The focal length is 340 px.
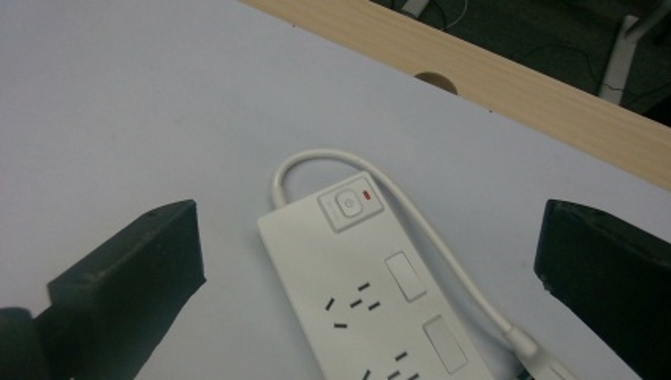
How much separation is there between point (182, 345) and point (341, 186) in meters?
0.142

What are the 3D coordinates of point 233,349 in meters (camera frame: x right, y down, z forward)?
(-0.063, 0.099, 0.213)

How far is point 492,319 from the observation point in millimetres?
210

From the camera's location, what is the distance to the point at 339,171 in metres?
0.266

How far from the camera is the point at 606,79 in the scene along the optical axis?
44.77 inches

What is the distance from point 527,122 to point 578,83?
1.072m

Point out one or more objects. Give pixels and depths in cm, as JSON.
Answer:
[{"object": "strip", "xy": [372, 292], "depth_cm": 20.8}]

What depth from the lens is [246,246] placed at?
0.786 ft

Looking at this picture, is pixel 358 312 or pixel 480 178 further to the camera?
pixel 480 178

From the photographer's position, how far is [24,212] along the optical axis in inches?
9.37

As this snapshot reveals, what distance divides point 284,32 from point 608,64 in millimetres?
1337

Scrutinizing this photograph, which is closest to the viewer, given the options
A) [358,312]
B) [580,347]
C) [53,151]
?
[358,312]

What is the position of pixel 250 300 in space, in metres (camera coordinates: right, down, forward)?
(-0.055, 0.072, 0.225)

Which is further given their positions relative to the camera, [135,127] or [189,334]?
[135,127]

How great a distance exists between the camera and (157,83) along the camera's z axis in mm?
290

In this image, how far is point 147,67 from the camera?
296 millimetres

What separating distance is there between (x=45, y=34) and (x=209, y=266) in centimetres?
27.0

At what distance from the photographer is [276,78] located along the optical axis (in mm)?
300
